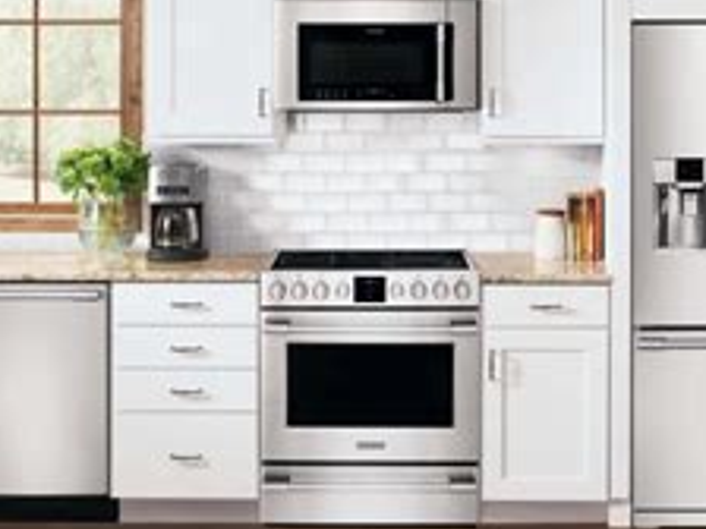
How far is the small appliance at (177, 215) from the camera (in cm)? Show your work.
Endpoints: (176, 156), (177, 261)
True size ≈ 36.1 cm
Size in the image = √((177 − 176)² + (261 − 156)²) = 105 px
Focal length ≈ 1710 px
Depth = focal length × true size ÷ size in the image = 1710 × 36.1 ÷ 105 = 587.9 cm
